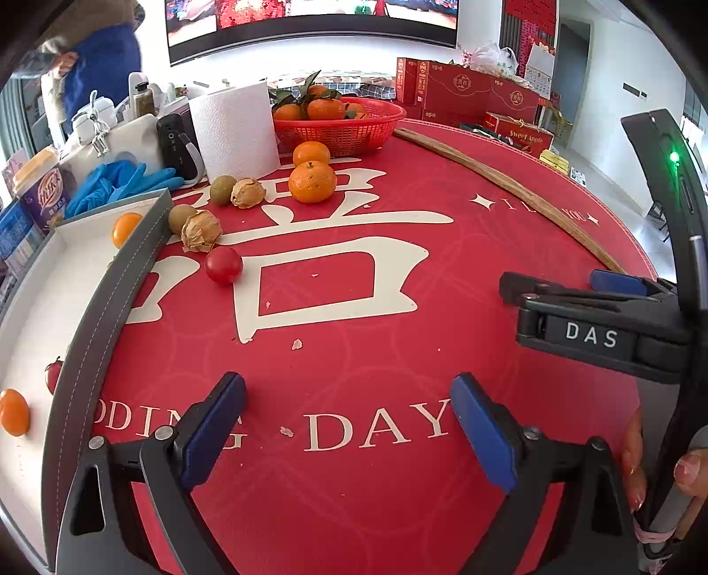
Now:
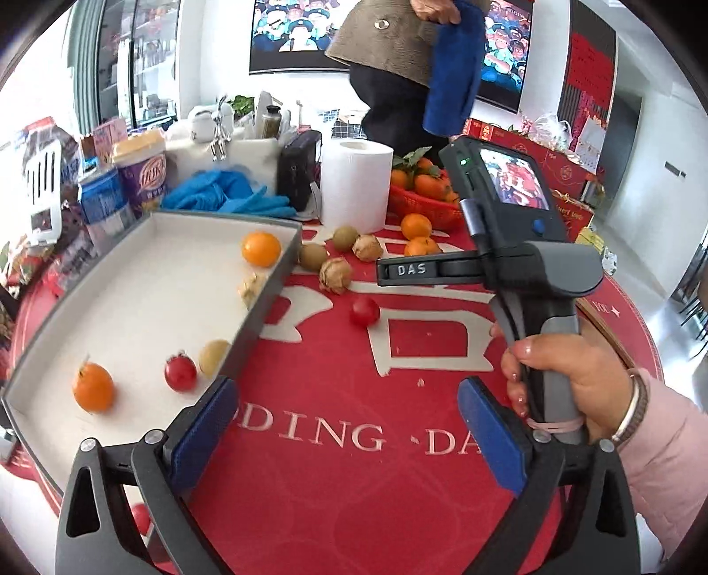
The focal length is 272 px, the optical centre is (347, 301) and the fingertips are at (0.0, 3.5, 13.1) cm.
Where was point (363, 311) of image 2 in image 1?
[218, 265]
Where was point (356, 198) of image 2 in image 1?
[231, 143]
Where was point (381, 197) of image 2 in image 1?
[262, 135]
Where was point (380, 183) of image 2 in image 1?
[256, 120]
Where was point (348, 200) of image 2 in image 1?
[223, 148]
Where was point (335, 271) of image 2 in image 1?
[193, 227]
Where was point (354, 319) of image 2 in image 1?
[213, 278]
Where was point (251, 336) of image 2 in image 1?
[110, 326]
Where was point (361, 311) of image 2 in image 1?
[216, 266]
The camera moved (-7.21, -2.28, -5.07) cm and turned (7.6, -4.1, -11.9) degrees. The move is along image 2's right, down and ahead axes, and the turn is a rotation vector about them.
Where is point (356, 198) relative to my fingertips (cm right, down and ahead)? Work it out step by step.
Match in image 1: (231, 143)
Lens distortion: too large to triangulate
Depth ≈ 27.9 cm
Right of the camera ≈ 0.9 cm
Down from the camera ≈ -11.2 cm
Offset = (right, down, depth) - fingertips = (0.9, -11.2, 27.9) - (0.0, 3.5, 13.1) = (0.9, -14.7, 14.8) cm
Would the fingertips close on that exact spot? no
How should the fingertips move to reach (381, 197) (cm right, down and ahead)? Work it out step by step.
Match in image 1: (262, 135)
Lens distortion: too large to triangulate
Depth ≈ 29.0 cm
Right of the camera ≈ 3.8 cm
Down from the camera ≈ -11.8 cm
Offset = (right, down, depth) - fingertips = (3.8, -11.8, 29.0) - (0.0, 3.5, 13.1) = (3.8, -15.3, 15.9) cm
Would the fingertips close on that exact spot? no
